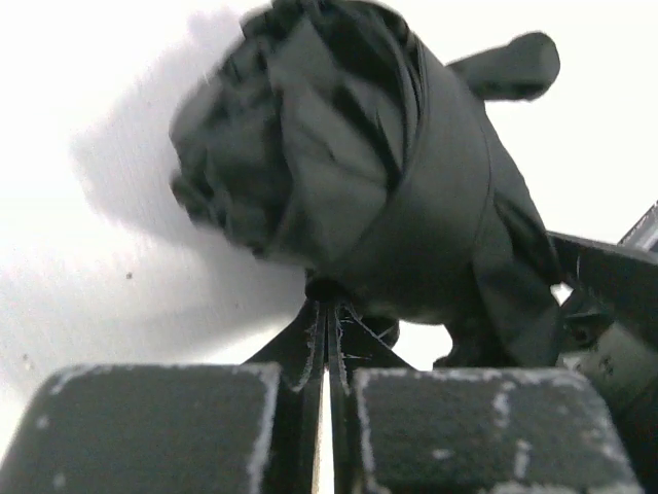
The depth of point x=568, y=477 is 3 cm.
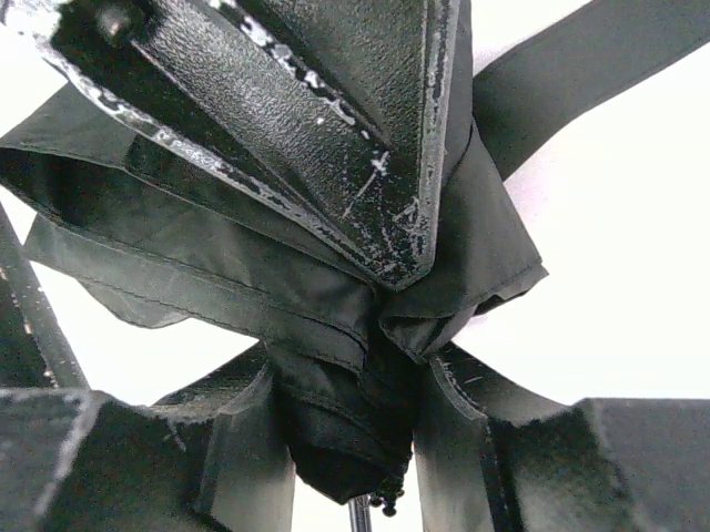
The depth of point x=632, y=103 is 15 cm.
